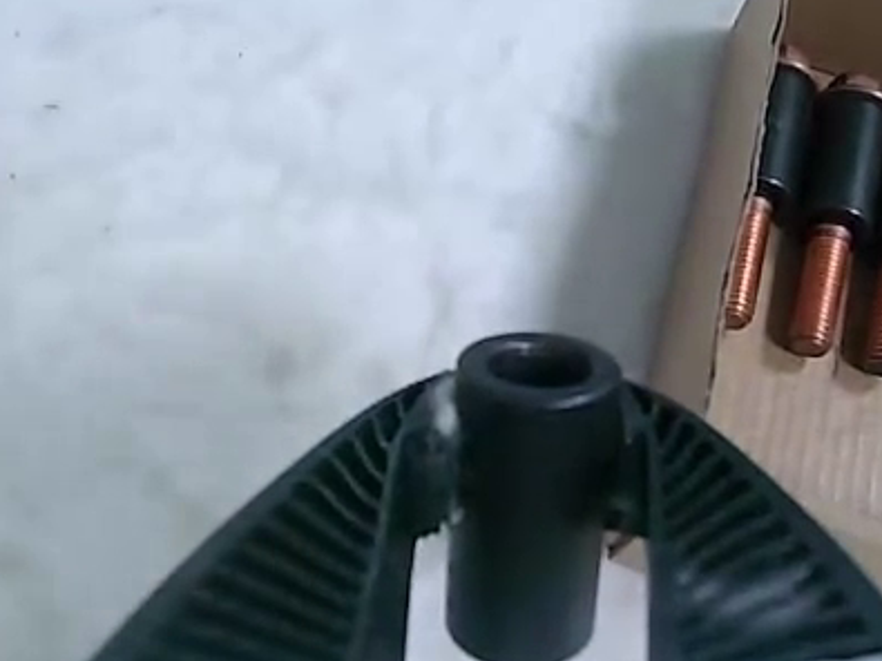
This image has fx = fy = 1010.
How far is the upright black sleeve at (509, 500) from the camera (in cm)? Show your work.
Actual span ~ 1.9 cm
Edges: (454, 498), (610, 504)
Apparent span = sqrt((610 - 454)**2 + (504 - 498)**2) = 156 px
Depth = focal length * actual span / apparent span = 1010 * 1.9 / 156 = 12.3 cm
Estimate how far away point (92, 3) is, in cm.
22.5
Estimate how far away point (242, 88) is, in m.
0.22
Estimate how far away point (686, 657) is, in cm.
8.4
